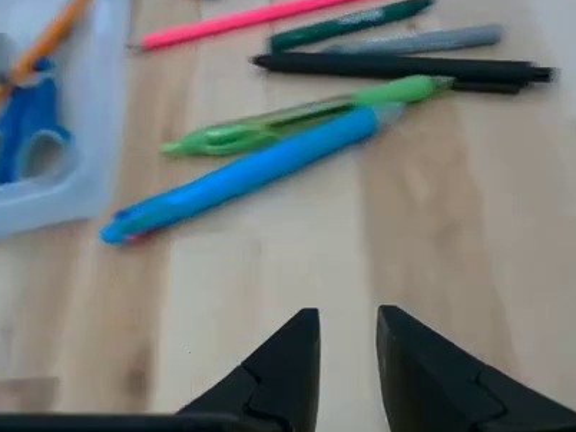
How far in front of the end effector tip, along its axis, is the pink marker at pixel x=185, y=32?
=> 20.1 centimeters
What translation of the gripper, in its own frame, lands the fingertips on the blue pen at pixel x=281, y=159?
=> left: 2.2 centimeters, then up: 2.3 centimeters, then forward: 10.9 centimeters
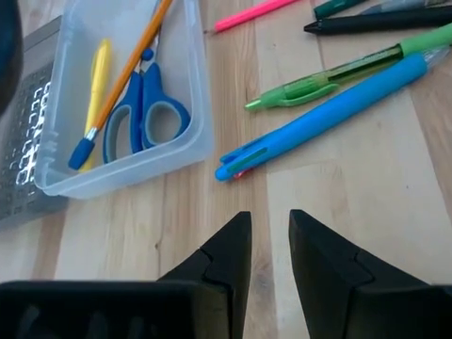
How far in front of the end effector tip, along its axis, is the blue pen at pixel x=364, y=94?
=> 7.7 centimeters
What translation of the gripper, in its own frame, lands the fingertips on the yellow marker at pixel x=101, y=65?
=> left: 14.2 centimeters, then up: 5.3 centimeters, then forward: 19.8 centimeters
